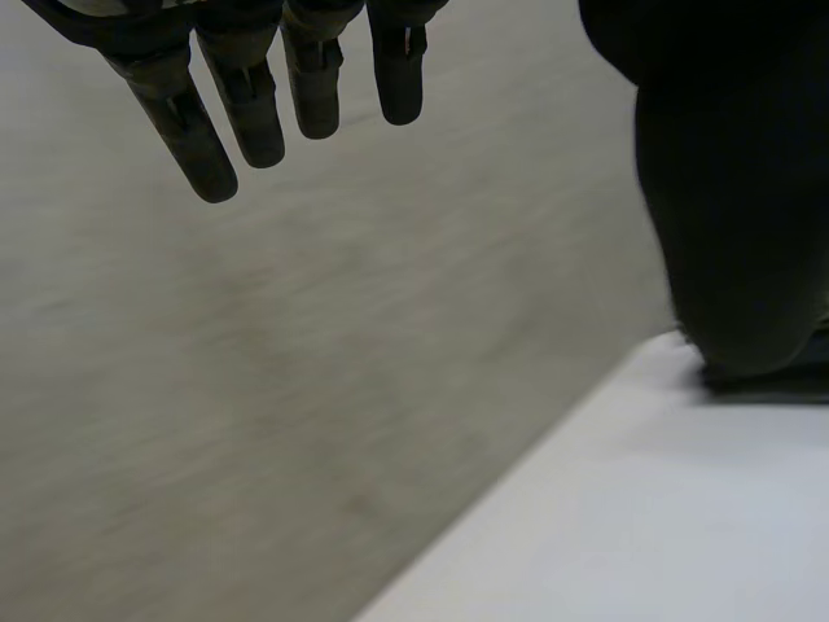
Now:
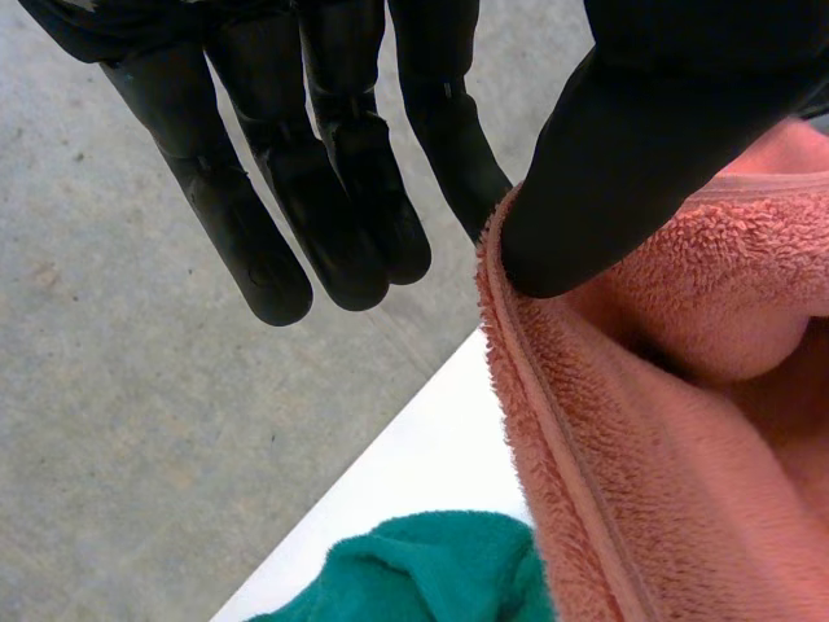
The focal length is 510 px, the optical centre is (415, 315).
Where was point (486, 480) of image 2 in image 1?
out of view
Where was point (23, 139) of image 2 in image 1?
out of view
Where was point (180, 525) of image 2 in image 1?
out of view
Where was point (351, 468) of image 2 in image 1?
out of view
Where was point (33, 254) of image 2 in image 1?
out of view
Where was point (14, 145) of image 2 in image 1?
out of view
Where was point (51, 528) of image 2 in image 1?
out of view
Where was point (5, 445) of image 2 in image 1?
out of view
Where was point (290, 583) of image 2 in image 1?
out of view
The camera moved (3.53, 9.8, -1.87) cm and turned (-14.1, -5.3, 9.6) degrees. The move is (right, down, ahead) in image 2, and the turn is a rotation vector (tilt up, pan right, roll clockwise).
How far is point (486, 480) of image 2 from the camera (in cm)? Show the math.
Match in image 1: out of view, so can't triangulate
Depth by eye ≈ 42.3 cm
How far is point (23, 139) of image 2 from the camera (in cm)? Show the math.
Match in image 1: out of view, so can't triangulate
Depth by eye ≈ 55.2 cm
